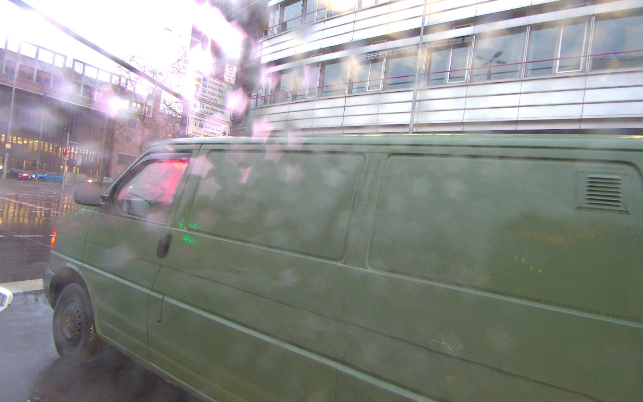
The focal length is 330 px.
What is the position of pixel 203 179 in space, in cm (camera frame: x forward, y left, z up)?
(211, 76, 19)

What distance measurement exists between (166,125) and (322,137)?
15397mm

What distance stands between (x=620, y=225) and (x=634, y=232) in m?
0.04

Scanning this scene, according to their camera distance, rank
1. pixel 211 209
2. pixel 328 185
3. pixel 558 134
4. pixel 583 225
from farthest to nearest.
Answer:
pixel 211 209 → pixel 328 185 → pixel 558 134 → pixel 583 225

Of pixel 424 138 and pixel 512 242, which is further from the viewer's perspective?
pixel 424 138

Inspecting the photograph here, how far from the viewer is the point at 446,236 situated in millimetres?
1323

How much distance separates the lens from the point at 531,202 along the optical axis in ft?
3.80

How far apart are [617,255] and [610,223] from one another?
10cm

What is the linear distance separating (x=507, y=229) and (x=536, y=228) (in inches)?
3.5

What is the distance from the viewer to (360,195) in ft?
4.63

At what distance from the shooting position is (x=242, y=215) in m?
1.75

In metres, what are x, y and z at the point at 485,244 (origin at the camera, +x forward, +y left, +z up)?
(1.27, -0.63, -0.13)

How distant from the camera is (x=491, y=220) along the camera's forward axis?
118 centimetres

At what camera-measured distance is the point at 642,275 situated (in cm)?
104

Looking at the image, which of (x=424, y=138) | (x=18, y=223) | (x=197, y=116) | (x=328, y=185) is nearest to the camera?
(x=424, y=138)

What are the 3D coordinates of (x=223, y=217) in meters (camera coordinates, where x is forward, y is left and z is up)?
(1.90, 0.57, -0.04)

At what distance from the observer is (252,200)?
1.74 meters

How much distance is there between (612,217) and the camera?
103 cm

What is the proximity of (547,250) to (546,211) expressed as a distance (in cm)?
20

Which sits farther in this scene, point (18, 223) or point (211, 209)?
point (18, 223)

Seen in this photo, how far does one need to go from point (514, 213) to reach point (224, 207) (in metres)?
1.50

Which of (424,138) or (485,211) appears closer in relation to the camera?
(485,211)

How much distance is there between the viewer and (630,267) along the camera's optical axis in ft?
3.51
